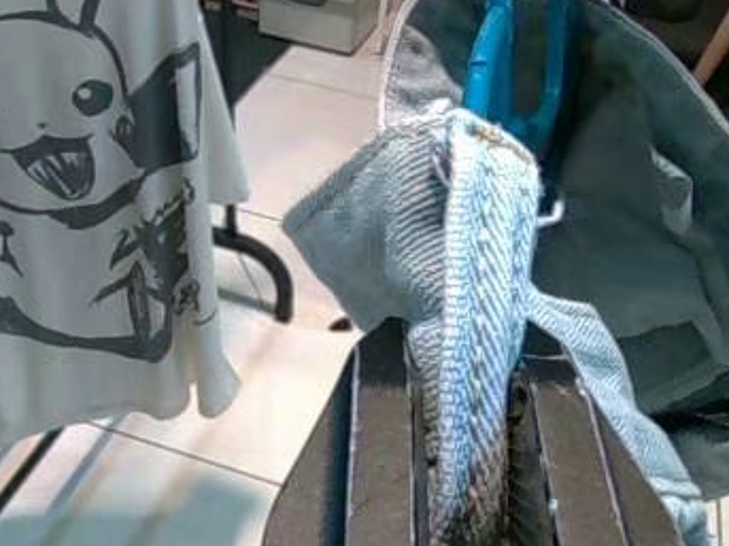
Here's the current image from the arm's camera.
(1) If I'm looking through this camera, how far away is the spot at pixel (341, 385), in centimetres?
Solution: 8.4 centimetres
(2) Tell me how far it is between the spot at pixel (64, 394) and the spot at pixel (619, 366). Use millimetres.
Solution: 837 millimetres
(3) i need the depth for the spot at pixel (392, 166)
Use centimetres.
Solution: 10.6 centimetres
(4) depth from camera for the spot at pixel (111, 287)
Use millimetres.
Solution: 820 millimetres
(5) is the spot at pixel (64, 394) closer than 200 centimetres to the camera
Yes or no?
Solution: yes
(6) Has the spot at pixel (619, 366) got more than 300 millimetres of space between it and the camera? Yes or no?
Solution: no
